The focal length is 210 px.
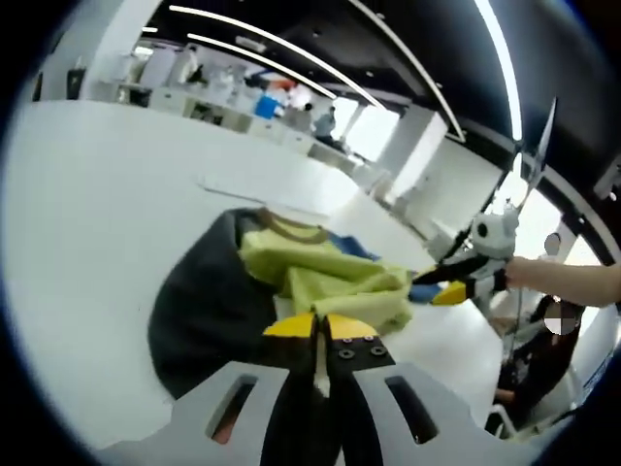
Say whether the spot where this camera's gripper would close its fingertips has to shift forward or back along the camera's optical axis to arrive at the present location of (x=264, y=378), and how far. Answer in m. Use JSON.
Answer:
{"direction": "back", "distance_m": 0.069}

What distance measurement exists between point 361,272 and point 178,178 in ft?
1.10

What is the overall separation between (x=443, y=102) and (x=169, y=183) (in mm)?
4052

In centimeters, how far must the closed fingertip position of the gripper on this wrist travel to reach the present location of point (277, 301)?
9.6

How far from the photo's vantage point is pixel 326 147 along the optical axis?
2.47 meters

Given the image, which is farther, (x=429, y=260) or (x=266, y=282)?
(x=429, y=260)

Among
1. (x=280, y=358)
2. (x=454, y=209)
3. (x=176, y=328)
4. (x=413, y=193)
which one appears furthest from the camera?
(x=413, y=193)

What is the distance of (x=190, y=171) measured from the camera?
33.6cm

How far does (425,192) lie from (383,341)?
473.3cm

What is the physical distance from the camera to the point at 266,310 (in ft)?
0.58

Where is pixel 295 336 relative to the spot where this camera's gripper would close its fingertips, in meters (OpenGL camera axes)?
(-0.008, 0.000, 0.037)

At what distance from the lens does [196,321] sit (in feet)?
0.42

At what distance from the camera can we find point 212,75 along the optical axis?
372.3 centimetres

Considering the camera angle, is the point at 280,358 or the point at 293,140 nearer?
the point at 280,358

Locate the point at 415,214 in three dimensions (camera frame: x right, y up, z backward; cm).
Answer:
(219.2, 33.5, -429.0)

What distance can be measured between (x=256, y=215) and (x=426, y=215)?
4576mm

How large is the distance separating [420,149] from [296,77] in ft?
13.81

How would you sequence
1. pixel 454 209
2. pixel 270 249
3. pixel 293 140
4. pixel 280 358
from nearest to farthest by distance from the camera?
pixel 280 358, pixel 270 249, pixel 293 140, pixel 454 209

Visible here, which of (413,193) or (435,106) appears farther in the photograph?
(413,193)

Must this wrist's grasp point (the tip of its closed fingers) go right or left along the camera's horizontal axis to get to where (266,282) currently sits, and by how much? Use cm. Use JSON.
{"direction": "left", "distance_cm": 5.3}

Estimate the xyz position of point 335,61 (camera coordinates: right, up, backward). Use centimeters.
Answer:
(38.0, 381.0, -355.3)

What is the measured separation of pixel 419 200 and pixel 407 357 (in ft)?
15.45

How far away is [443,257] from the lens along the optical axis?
2.887ft

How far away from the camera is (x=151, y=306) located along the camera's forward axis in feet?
0.41

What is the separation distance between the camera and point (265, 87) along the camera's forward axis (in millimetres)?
4644

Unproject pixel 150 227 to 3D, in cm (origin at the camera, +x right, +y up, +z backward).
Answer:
(-20.1, 0.1, -18.7)

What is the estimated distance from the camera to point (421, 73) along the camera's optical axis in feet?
7.22
